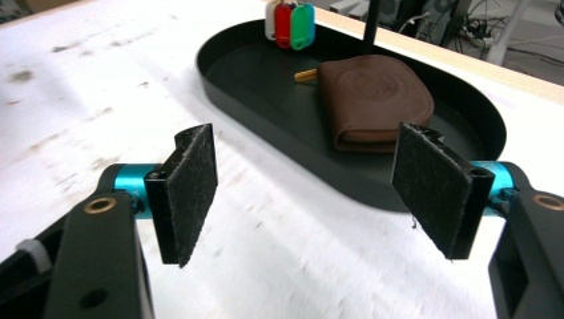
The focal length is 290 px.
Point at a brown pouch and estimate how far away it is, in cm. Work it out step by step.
Location: (374, 92)
Edges: (328, 112), (430, 94)
Apparent size = sqrt((430 - 328)^2 + (112 - 94)^2) = 104 px
Physical size: about 8.5 cm
Distance from the camera = focal length * physical size / apparent size = 290 * 8.5 / 104 = 23.7 cm
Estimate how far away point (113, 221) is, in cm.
6.5
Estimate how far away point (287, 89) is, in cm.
30.0
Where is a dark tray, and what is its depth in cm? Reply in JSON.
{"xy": [248, 69], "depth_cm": 32.9}
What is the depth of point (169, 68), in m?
0.34
